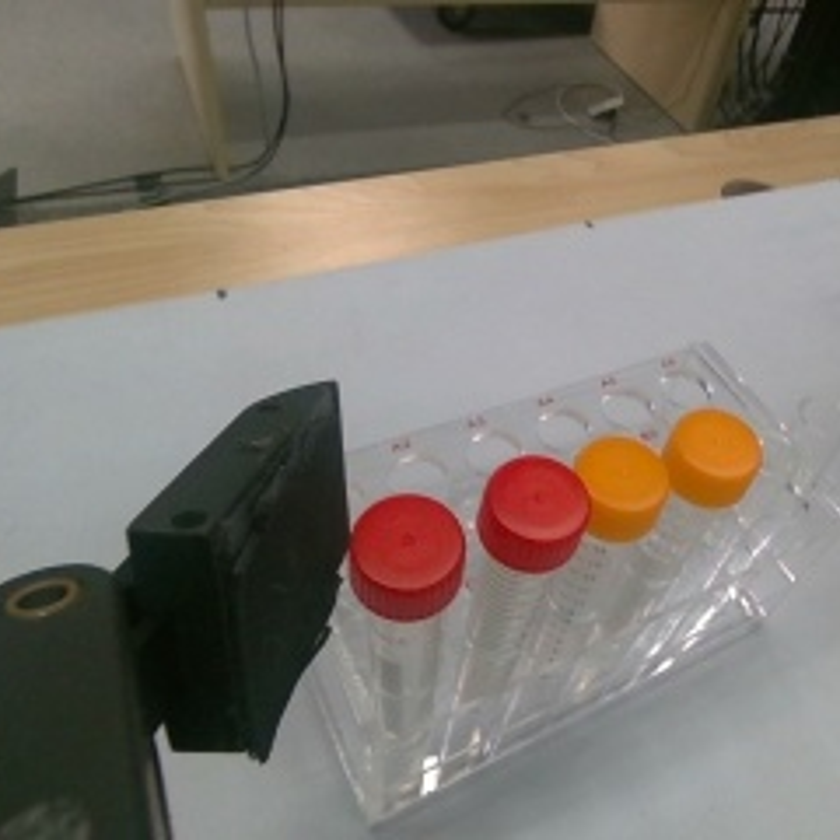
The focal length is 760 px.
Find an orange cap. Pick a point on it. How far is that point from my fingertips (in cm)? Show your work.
Where the fingertips would meet: pixel (592, 433), depth ≈ 11.2 cm
Orange cap: pixel (621, 467), depth ≈ 15.9 cm
Ahead = object depth - fingertip depth = 15.9 - 11.2 = 4.7 cm
Right of the fingertips ≈ 1.0 cm
Down from the fingertips ≈ 0.8 cm
Total distance = sqrt(ahead^2 + right^2 + down^2) = sqrt(4.7^2 + 1.0^2 + 0.8^2) = 4.9 cm
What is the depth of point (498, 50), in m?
2.19
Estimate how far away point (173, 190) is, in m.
1.53
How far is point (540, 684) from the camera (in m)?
0.24
